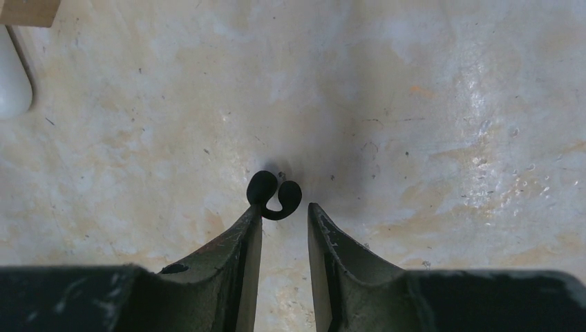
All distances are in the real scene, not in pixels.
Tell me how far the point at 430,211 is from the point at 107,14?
0.187 metres

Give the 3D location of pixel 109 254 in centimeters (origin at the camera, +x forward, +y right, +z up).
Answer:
(21.8, -13.5, -6.3)

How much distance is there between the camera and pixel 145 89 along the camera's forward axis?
16.0 centimetres

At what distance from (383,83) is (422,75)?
15mm

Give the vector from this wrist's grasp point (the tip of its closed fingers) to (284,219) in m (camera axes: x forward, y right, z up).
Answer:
(0.014, -0.001, -0.007)

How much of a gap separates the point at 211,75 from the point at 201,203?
0.074 meters

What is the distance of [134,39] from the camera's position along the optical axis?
151mm

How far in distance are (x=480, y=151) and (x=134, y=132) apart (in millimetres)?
177

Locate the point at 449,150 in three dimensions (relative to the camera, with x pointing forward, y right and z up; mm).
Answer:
(126, 66, 7)

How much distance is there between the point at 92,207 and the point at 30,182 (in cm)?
5.7

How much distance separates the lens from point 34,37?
0.169 meters

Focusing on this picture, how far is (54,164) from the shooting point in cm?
20.1

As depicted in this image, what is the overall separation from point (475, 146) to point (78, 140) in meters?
0.221

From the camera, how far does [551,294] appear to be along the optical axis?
32 mm

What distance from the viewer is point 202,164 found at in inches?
6.53

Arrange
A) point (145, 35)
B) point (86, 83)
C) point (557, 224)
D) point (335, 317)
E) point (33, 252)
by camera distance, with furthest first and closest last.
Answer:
point (33, 252), point (86, 83), point (145, 35), point (557, 224), point (335, 317)

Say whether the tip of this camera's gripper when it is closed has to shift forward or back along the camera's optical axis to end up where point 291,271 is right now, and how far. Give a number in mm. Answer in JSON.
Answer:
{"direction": "forward", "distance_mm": 24}

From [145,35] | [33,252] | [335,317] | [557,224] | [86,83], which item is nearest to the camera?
[335,317]

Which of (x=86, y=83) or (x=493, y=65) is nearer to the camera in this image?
(x=493, y=65)

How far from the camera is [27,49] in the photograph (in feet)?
0.569

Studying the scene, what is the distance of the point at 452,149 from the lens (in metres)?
0.126

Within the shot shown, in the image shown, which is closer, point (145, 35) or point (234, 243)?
point (234, 243)

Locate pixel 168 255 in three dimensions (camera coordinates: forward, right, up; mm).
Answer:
(199, -84, -59)

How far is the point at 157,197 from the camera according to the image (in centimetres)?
18.4

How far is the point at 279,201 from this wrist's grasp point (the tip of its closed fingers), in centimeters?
0.6

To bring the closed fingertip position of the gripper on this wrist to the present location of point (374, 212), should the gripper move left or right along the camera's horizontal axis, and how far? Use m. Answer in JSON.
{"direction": "right", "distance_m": 0.044}

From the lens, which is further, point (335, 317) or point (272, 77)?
point (272, 77)
